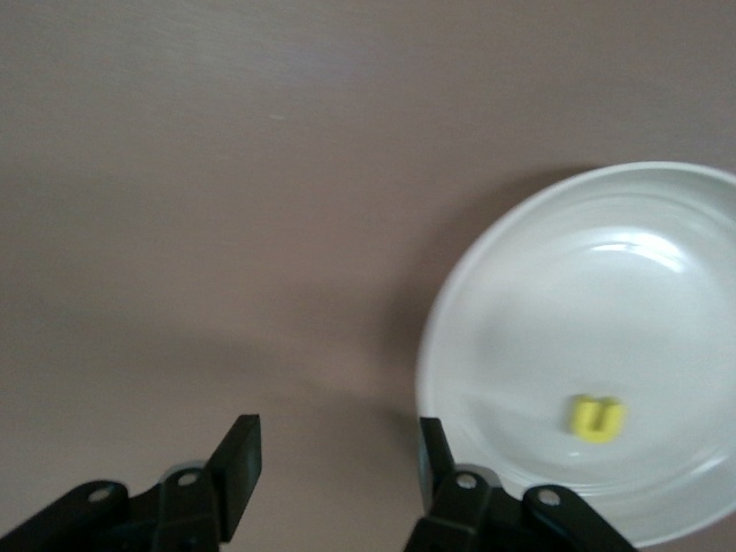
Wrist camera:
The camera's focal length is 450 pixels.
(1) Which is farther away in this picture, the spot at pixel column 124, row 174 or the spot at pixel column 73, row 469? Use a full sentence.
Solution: Of the spot at pixel column 124, row 174 and the spot at pixel column 73, row 469, the one farther from the camera is the spot at pixel column 73, row 469.
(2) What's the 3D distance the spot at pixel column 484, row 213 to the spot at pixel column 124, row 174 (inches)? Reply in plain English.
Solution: Straight-line distance, the spot at pixel column 484, row 213 to the spot at pixel column 124, row 174: 6.9 inches.
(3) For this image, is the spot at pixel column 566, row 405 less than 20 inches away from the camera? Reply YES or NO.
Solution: YES
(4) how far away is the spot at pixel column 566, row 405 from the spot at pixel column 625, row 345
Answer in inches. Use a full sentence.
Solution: The spot at pixel column 625, row 345 and the spot at pixel column 566, row 405 sit about 1.7 inches from each other.
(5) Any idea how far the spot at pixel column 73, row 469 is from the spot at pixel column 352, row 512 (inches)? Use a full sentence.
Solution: The distance from the spot at pixel column 73, row 469 to the spot at pixel column 352, row 512 is 6.3 inches.
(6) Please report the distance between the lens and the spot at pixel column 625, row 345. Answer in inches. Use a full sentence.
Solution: The distance from the camera to the spot at pixel column 625, row 345 comes out to 9.0 inches.
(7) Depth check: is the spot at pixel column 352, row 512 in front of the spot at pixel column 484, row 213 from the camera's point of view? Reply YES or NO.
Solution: NO
